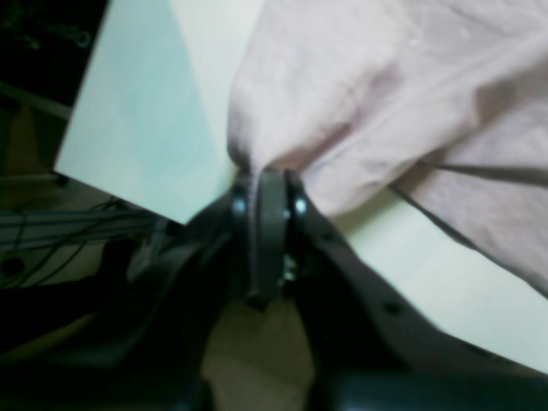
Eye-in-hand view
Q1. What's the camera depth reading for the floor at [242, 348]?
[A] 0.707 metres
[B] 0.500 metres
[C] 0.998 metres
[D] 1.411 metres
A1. [C]

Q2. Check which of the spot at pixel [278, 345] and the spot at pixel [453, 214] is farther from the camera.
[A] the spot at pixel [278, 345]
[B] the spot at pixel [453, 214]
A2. [A]

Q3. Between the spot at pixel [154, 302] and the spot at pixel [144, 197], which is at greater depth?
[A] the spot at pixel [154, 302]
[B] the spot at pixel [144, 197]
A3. [B]

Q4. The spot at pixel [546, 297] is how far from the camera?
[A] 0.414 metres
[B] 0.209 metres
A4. [B]

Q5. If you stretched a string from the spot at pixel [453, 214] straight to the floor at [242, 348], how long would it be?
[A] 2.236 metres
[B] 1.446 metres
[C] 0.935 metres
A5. [C]

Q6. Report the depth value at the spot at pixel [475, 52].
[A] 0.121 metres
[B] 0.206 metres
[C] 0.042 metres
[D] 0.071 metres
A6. [B]

